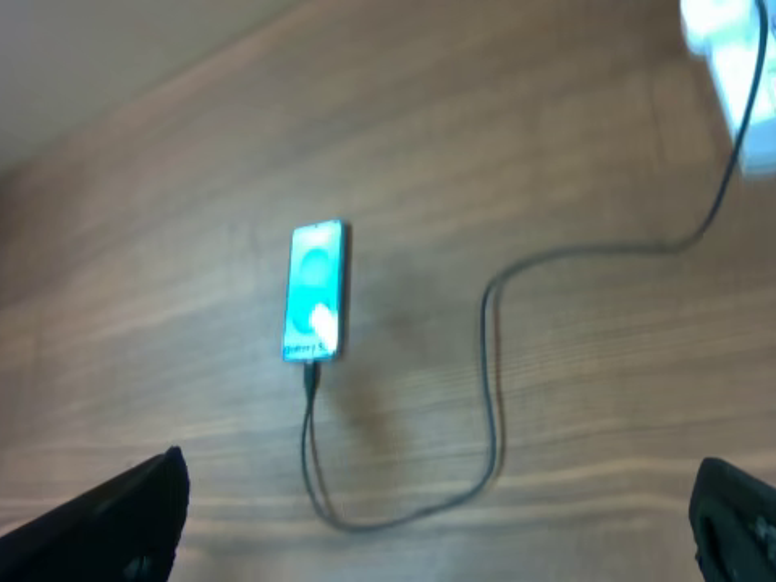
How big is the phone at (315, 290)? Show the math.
Real span ≈ 14.7 cm
Edges: (312, 360), (319, 223)
Span in pixels = √((319 - 312)² + (360 - 223)²) = 137 px
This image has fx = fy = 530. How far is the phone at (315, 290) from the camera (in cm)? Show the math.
Distance from the camera = focal length × real span / span in pixels = 530 × 14.7 / 137 = 56.9 cm
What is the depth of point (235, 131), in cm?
68.0
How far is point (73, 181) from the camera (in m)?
0.81
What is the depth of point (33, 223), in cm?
83.4
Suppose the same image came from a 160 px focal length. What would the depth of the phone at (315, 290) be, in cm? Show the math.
Distance from the camera = focal length × real span / span in pixels = 160 × 14.7 / 137 = 17.2 cm
